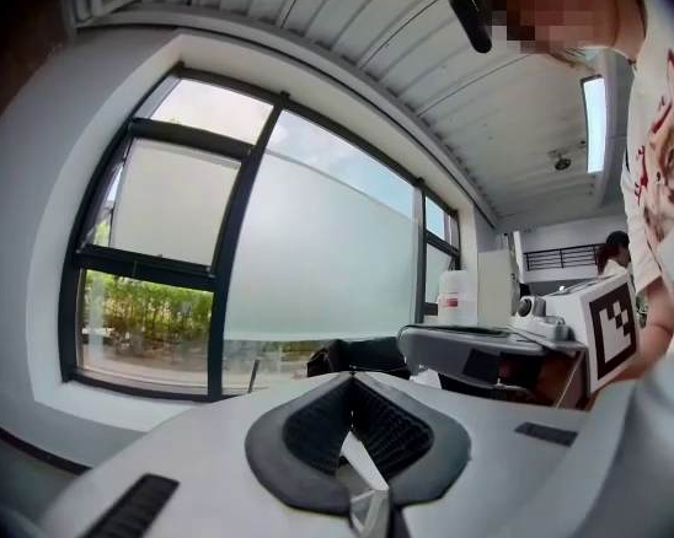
* **sensor-to-surface at [422, 251] distance (m):** 1.8
* **proximity winner the surface at [422, 248] vs the surface at [359, 335]:** surface at [359, 335]
* **straight-line distance the surface at [359, 335] to the surface at [445, 183] (m):** 2.0
* **closer to camera (the surface at [447, 123] vs the surface at [236, 160]):** surface at [236, 160]
